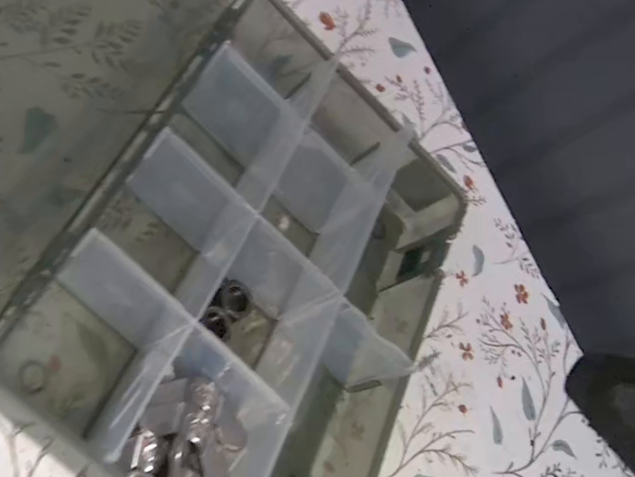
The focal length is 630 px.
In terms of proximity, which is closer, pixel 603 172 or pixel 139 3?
pixel 139 3

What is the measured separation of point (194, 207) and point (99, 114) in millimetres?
81

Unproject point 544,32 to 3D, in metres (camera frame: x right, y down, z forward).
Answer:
(0.171, -0.153, 0.612)

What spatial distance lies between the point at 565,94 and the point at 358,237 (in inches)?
11.89

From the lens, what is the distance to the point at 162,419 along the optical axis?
28.6 centimetres

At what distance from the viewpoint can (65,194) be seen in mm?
328

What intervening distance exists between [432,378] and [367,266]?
0.277 feet

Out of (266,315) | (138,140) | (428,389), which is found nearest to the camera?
(138,140)

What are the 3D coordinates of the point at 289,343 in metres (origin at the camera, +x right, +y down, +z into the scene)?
(-0.018, 0.055, 0.361)

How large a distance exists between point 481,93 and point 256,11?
11.45 inches

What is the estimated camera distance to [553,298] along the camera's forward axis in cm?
61.0

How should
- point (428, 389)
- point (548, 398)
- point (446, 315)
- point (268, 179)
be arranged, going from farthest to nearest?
1. point (548, 398)
2. point (446, 315)
3. point (428, 389)
4. point (268, 179)

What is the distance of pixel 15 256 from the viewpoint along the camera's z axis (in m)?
0.296

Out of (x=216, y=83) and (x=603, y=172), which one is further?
(x=603, y=172)

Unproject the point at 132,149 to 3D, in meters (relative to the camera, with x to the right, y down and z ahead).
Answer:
(-0.095, -0.043, 0.320)

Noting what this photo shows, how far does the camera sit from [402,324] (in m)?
0.422

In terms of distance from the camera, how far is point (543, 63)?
0.618 m

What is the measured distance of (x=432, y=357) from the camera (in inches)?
19.01

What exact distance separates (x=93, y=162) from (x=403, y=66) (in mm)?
318

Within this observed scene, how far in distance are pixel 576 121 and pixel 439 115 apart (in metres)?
0.106

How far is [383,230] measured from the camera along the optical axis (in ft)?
1.616

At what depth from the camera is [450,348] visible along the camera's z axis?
0.499m

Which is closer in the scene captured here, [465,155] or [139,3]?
[139,3]
